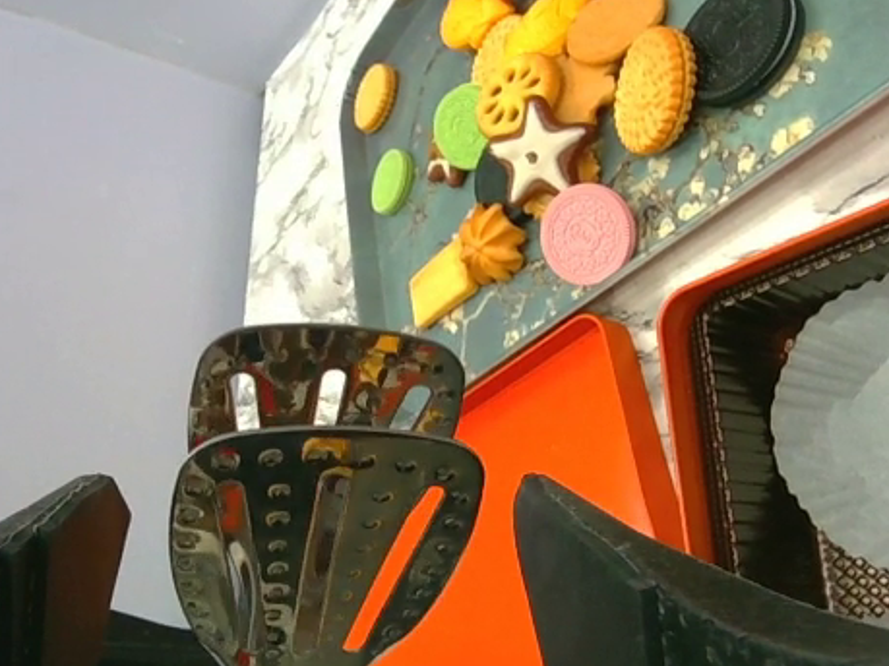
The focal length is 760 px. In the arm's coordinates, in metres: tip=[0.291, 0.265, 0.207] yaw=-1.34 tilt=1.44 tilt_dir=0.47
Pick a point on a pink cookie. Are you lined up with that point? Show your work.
Pink cookie: pixel (587, 223)
Where the gripper would land if it went straight down: (857, 573)
Error right in the picture ≈ -0.059 m
Error up in the picture ≈ 0.162 m
Picture right, in the arm's axes = (cos(yaw), sin(yaw)) = (cos(-1.34), sin(-1.34)) = (0.229, -0.973)
Picture up, in the arm's axes = (-sin(yaw), cos(yaw)) = (0.973, 0.229)
Move = error right · picture right + error up · picture up = -0.059 · (0.229, -0.973) + 0.162 · (0.973, 0.229) = (0.144, 0.095) m
Target = tip + move = (0.291, 0.265) + (0.144, 0.095) = (0.435, 0.360) m
Distance to move = √(0.144² + 0.095²) = 0.173 m
Lined up (within 0.02 m)? 0.173 ≥ 0.02, so no
